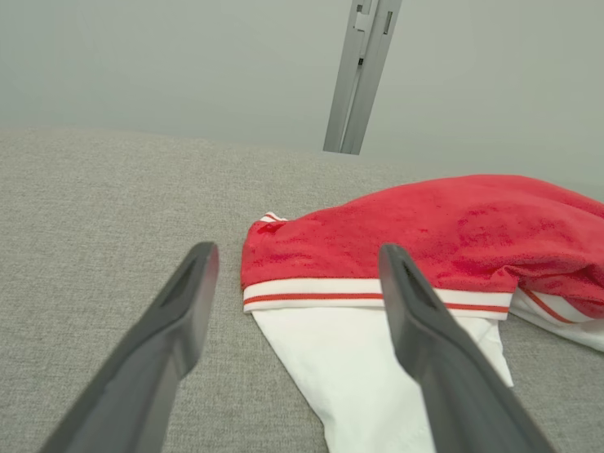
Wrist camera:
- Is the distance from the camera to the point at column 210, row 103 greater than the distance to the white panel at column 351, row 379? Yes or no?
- yes
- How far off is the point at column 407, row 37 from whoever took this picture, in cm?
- Somewhere near 68.7cm.
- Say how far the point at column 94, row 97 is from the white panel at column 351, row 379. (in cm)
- About 70.0cm apart.
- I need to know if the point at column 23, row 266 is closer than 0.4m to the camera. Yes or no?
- yes
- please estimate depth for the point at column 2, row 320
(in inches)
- About 7.9in from the camera.
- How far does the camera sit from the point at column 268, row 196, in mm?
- About 343mm.
